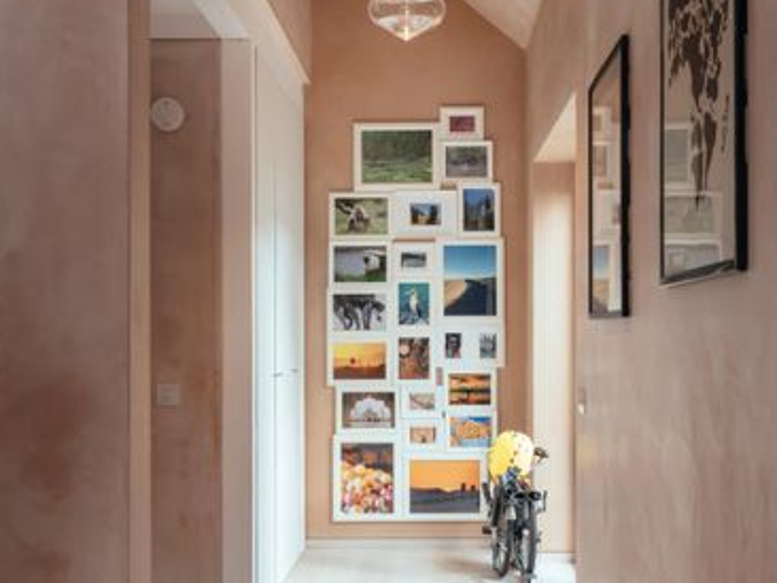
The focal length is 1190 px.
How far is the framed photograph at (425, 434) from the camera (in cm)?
710.9
